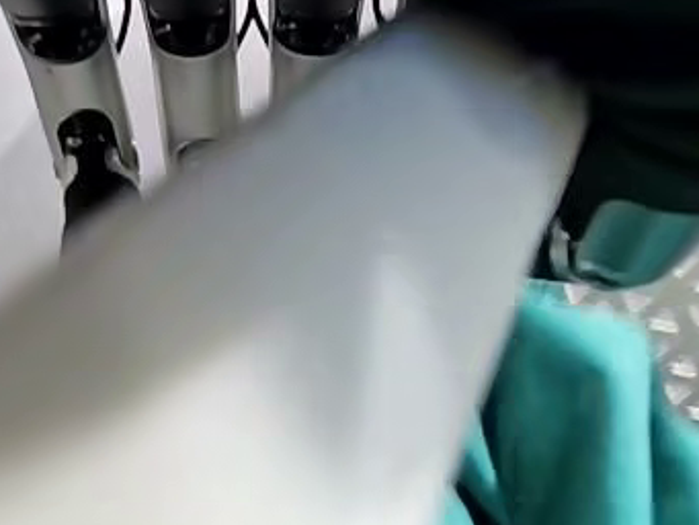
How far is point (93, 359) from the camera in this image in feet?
0.143

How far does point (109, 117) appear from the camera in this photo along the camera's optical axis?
0.118 meters

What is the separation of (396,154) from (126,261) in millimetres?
27

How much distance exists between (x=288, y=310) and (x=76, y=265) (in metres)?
0.017

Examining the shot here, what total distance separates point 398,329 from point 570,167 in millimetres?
25

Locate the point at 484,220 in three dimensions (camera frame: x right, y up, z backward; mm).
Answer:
(13, 4, -65)

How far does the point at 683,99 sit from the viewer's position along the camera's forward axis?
2.16 inches

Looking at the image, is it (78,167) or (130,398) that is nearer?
(130,398)

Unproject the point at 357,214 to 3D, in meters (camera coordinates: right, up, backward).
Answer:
(0.001, 0.004, -0.057)

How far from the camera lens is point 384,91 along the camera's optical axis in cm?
6.1

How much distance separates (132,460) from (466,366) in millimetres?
33

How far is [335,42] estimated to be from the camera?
0.105 metres

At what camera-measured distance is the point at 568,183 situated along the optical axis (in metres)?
0.070

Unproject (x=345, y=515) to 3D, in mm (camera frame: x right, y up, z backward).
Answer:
(0, -20, -52)

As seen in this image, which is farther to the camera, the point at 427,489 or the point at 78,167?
the point at 78,167

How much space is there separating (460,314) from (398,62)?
0.081 feet

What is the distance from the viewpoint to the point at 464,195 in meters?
0.063

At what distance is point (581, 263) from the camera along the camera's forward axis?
0.290 feet

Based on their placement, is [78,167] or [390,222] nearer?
[390,222]

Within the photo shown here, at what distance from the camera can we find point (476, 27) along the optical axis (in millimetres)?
62
